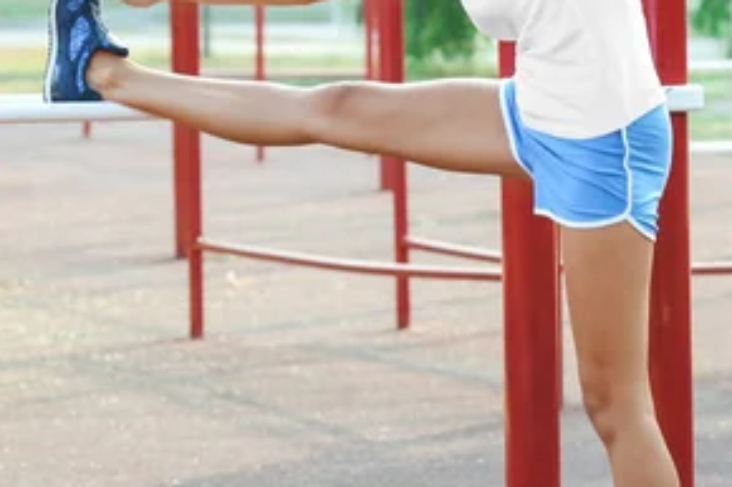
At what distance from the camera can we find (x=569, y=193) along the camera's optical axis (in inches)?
248

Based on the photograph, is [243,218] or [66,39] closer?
[66,39]

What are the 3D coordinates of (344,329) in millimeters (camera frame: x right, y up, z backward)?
(-73, -294, -13408)

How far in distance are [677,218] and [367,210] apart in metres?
12.0

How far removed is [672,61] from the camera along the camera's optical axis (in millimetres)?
6885

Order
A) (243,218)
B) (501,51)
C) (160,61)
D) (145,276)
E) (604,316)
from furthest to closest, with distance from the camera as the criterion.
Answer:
(160,61), (243,218), (145,276), (501,51), (604,316)

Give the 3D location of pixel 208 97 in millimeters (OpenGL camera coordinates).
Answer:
(-268, 249, -6665)

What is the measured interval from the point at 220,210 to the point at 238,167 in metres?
3.21

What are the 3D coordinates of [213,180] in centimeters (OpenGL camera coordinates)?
(-83, 34, -2120)

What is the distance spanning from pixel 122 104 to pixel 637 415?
1.02m

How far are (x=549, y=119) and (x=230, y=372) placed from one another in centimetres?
585

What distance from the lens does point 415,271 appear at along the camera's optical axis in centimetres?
1201

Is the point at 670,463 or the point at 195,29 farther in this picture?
the point at 195,29

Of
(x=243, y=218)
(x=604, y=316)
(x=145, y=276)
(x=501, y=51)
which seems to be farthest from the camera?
(x=243, y=218)

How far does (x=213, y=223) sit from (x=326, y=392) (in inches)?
267

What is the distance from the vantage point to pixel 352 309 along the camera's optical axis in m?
14.1

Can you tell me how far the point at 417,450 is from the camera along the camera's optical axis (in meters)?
10.2

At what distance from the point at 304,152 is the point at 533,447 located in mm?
16099

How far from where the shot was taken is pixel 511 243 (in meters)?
7.60

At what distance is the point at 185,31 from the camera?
1334 cm

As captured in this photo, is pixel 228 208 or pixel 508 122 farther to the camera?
pixel 228 208

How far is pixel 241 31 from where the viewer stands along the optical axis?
47.0m

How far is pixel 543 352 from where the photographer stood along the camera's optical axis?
24.9ft
